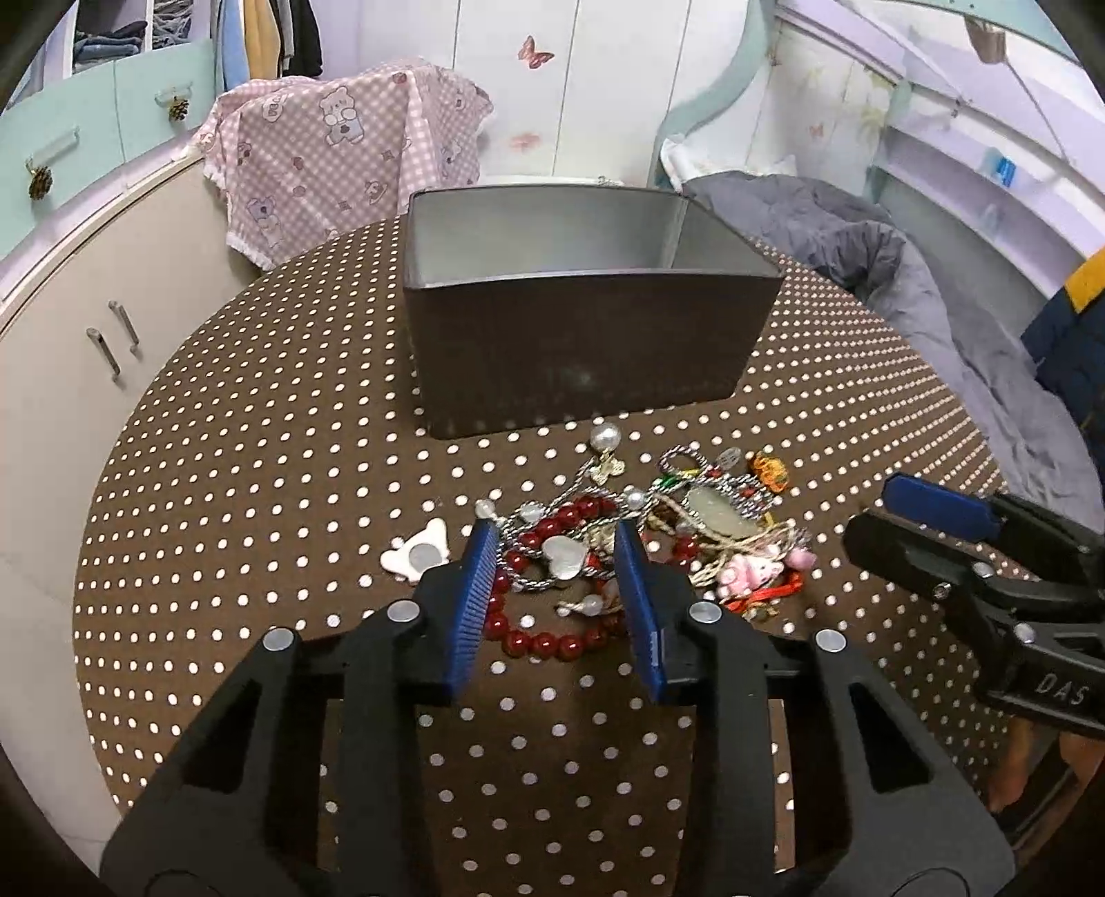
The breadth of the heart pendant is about 1.3 centimeters.
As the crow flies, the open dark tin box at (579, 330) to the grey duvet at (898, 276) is 95.1 centimeters.
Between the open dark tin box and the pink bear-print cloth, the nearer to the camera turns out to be the open dark tin box.
